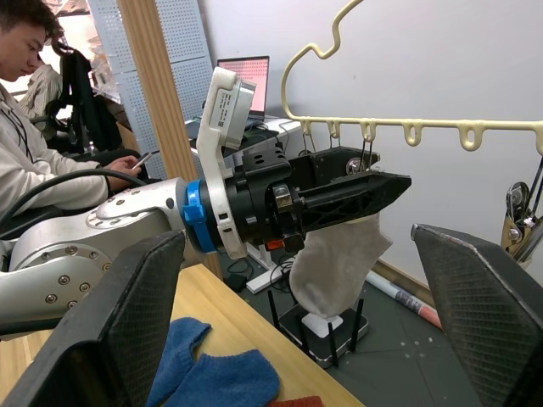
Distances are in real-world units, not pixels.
**Question:** How far would I have to move to get from pixel 75,203 to pixel 277,281 in a straight line?
**Answer:** 76.9 centimeters

**Question:** Distance of pixel 60,307 from the lens?
**Answer:** 18.2 centimeters

**Question:** Now determine: pixel 299,169 or the person at 30,129, which is farther from the camera?
**Answer:** The person at 30,129

**Question:** What depth does the camera see pixel 224,108 at?
**Answer:** 19.4 centimeters

**Question:** Distance of pixel 451,315 relative to the person at 30,129?
**Answer:** 115.9 centimeters

**Question:** Pixel 277,281 vs pixel 75,203: how much deeper into the scene is the first?
**Answer:** 50.5 centimeters

